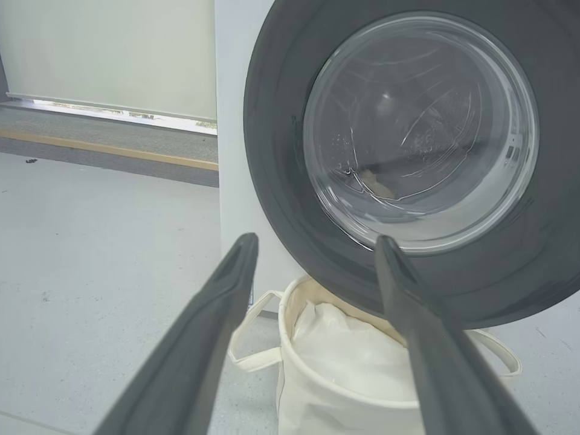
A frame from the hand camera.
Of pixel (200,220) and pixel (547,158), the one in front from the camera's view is pixel (547,158).
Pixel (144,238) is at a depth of 40.9 inches.
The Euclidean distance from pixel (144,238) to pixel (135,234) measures 1.6 inches.
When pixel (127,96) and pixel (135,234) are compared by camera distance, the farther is pixel (127,96).
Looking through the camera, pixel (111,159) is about 58.9 inches away.
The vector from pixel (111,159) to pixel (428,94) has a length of 59.2 inches.
